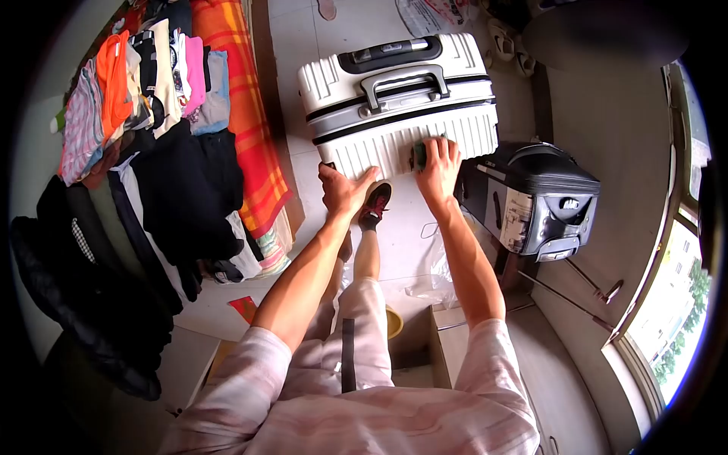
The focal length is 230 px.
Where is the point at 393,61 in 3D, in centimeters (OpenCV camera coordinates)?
(6.0, -31.2, 37.9)

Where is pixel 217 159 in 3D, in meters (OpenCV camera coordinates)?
(-0.392, -0.160, 0.521)

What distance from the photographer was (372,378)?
47.9 cm

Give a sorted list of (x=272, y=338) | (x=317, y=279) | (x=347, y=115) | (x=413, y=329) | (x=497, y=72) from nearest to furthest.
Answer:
(x=272, y=338)
(x=317, y=279)
(x=347, y=115)
(x=497, y=72)
(x=413, y=329)

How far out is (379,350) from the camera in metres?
0.574

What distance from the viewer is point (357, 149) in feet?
1.475

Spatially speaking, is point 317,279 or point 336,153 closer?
point 317,279

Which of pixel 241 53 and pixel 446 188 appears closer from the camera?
pixel 446 188

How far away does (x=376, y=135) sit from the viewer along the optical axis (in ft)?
1.435

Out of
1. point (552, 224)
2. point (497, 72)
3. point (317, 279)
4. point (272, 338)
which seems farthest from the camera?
point (497, 72)

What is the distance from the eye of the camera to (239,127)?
0.589m

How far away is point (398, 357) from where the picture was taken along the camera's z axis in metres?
1.540

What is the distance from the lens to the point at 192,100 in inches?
15.93

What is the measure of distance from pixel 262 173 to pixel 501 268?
1.426 meters

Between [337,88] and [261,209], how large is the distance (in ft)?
1.502

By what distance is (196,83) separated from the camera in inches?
15.70

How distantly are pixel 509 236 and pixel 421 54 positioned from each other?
0.518 metres

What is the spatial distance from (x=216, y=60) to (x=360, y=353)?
0.919 m

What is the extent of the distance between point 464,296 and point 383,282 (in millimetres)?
1067

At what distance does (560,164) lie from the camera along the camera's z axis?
1.771ft

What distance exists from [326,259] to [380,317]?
408mm

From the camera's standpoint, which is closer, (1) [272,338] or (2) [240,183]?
(1) [272,338]

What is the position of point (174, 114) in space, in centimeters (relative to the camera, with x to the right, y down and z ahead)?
(-38.9, -21.6, 32.4)
